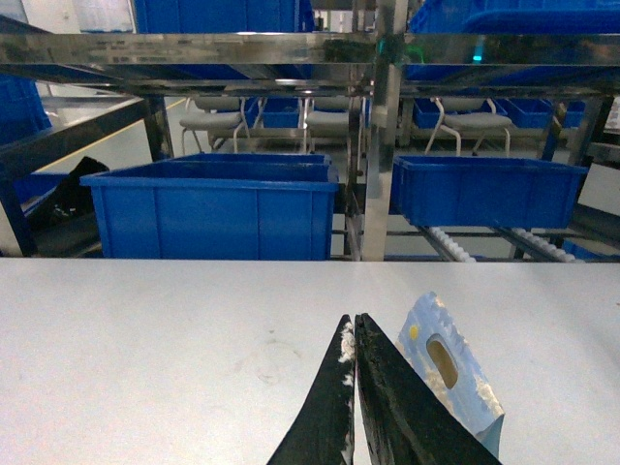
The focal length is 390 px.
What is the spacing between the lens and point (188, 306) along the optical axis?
22.24 inches

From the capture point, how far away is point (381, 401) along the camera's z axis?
7.8cm

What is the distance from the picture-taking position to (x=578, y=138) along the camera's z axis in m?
1.203

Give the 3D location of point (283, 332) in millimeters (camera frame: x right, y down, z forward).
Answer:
(-49, 125, 517)

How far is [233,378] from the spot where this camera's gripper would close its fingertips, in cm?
39.0

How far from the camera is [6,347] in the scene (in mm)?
485

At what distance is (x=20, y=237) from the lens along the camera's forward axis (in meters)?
0.691

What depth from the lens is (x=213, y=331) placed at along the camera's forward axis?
0.518 m

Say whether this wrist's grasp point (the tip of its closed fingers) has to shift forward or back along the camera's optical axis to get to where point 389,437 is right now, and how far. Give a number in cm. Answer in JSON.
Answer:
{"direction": "back", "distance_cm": 2.6}

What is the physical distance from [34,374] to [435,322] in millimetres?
456

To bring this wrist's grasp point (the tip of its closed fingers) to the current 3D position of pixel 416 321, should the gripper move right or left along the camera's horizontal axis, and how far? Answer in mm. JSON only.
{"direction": "right", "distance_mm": 74}

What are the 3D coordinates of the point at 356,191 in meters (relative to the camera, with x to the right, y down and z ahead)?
(0.120, -0.160, 1.311)

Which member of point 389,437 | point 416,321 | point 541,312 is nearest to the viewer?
point 389,437

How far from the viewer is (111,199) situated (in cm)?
71.1

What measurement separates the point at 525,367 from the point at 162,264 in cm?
56.0

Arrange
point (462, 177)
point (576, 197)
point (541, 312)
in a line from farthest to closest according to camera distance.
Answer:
1. point (576, 197)
2. point (462, 177)
3. point (541, 312)

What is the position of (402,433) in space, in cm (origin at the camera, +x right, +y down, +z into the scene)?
(1.4, 3.4, 6.7)

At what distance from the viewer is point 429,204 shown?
1.064 m

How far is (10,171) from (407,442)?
35.78 inches

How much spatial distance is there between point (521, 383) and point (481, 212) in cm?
70.1

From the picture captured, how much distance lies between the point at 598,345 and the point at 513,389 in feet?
0.502

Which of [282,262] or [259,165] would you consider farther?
[259,165]

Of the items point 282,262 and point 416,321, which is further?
point 282,262

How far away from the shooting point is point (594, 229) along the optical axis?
104.0cm

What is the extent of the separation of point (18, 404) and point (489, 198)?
1.051 meters

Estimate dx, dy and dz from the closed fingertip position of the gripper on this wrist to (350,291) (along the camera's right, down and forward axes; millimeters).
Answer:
(37, 58, 502)
